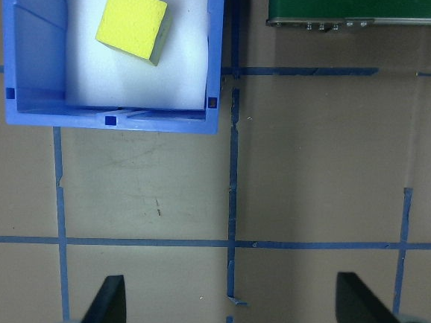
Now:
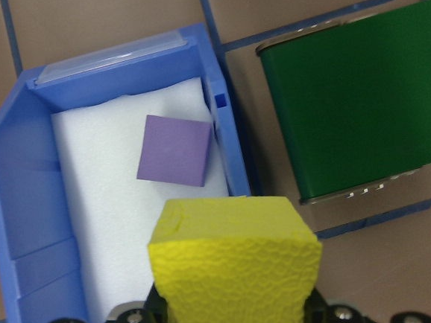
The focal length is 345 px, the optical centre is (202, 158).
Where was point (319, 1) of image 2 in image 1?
out of view
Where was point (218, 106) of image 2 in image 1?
out of view
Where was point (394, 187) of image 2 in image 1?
[349, 48]
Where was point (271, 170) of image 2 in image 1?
[253, 1]
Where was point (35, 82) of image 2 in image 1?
out of view
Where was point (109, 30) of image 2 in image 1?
out of view
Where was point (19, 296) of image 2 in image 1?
[15, 2]
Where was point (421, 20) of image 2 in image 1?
out of view
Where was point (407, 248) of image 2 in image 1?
[340, 102]
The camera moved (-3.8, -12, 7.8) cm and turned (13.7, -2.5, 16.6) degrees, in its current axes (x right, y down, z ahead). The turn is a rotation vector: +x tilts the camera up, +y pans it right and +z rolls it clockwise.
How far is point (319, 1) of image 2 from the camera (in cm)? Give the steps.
Same point in image 1: out of view, so can't triangulate
Estimated depth ≈ 40.6 cm
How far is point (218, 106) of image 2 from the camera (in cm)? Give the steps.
Same point in image 1: out of view, so can't triangulate
Estimated depth ≈ 26.9 cm
